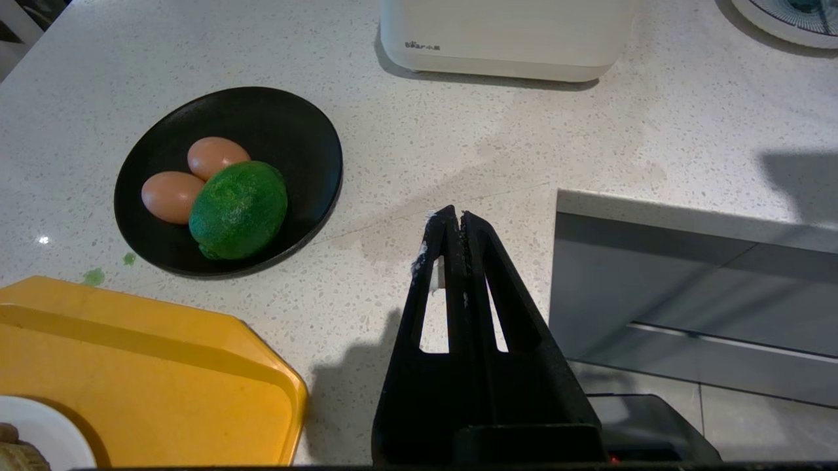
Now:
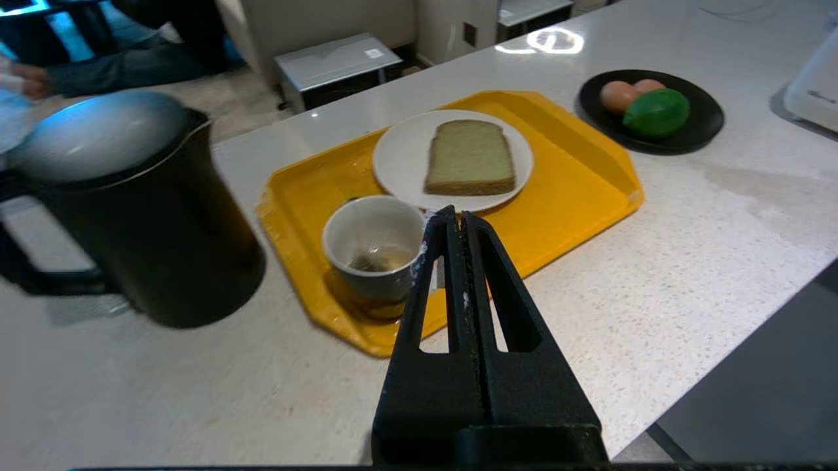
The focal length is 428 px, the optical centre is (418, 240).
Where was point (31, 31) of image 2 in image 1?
out of view
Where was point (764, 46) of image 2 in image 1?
out of view
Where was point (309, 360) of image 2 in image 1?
out of view
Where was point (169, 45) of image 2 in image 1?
out of view
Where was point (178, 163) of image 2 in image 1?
out of view
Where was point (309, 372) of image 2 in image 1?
out of view
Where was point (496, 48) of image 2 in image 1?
out of view
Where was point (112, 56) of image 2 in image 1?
out of view
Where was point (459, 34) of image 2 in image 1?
out of view
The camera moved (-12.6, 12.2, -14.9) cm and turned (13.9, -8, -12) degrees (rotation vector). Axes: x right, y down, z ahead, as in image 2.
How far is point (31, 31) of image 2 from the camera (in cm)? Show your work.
In image 1: out of view, so can't triangulate
Estimated depth ≈ 214.5 cm
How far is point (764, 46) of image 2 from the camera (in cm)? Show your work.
In image 1: out of view, so can't triangulate
Estimated depth ≈ 77.0 cm
